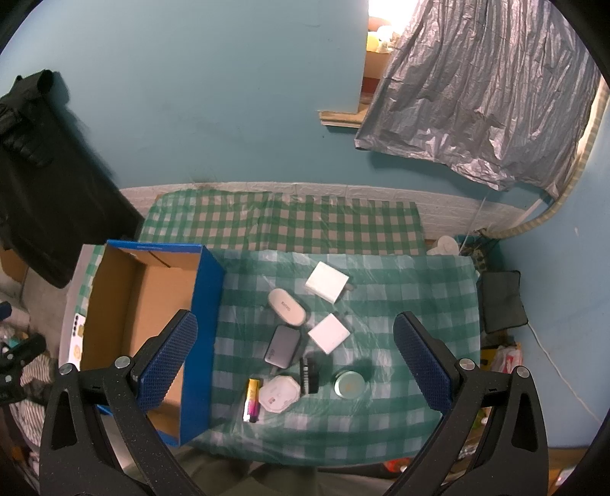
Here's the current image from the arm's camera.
[INFO] round tin position in the image: column 349, row 384
[INFO] the surface at column 204, row 395 observed depth (m): 0.296
[INFO] the white oval case at pixel column 287, row 306 distance from the surface at column 121, row 287 (m): 0.338
[INFO] proximity winner the surface at column 435, row 317 vs the surface at column 214, row 431: surface at column 214, row 431
